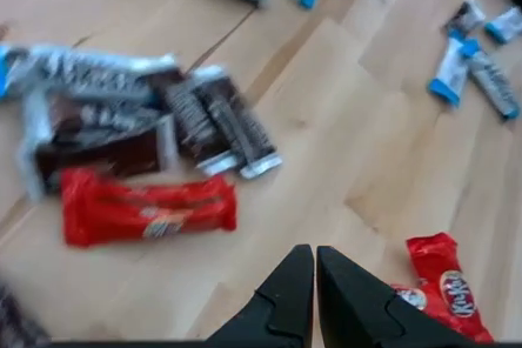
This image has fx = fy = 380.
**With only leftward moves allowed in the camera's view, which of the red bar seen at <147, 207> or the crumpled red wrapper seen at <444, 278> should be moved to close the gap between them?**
the crumpled red wrapper

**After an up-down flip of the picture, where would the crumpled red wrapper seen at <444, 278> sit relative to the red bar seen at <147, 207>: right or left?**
right

